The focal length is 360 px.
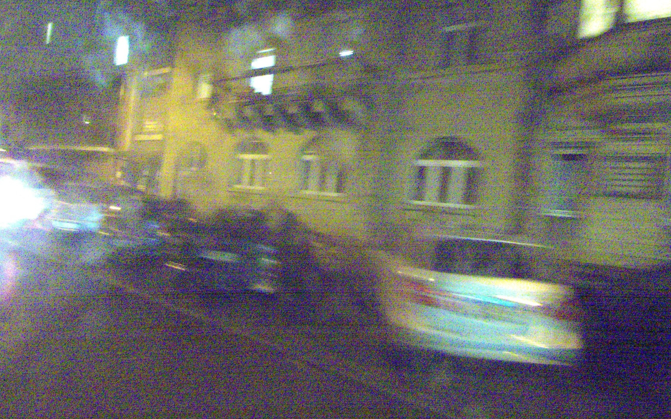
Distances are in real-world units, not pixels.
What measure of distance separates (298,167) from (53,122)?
1956 cm

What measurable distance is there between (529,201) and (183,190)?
48.4 ft

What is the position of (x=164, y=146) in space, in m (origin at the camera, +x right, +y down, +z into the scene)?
(-8.12, -2.87, 17.24)

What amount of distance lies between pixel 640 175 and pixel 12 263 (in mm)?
14772

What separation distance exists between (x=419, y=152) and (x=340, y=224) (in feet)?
10.3

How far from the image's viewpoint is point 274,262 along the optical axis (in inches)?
202

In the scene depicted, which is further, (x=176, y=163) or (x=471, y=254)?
(x=176, y=163)

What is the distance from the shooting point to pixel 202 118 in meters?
16.0

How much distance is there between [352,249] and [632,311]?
752 cm

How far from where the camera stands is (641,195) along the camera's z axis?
7.75 meters

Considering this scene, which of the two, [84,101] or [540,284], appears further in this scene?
[84,101]

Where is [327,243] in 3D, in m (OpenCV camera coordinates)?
(-0.26, 1.05, 11.44)

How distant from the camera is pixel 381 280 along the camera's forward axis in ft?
15.6

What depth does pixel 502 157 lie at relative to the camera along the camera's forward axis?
9.20 meters

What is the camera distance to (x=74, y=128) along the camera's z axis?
21.0 m

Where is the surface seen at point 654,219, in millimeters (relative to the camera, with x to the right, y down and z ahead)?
(6674, 211, 7512)

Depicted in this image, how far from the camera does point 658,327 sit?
3.55 metres

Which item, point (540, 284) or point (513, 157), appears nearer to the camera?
point (540, 284)

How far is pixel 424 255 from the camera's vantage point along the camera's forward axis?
139 inches

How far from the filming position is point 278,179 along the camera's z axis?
12.7 metres

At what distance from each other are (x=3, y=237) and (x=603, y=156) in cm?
1430

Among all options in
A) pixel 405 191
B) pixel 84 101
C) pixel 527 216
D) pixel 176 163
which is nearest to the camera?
pixel 527 216

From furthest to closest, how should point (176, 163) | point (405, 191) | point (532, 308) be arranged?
1. point (176, 163)
2. point (405, 191)
3. point (532, 308)
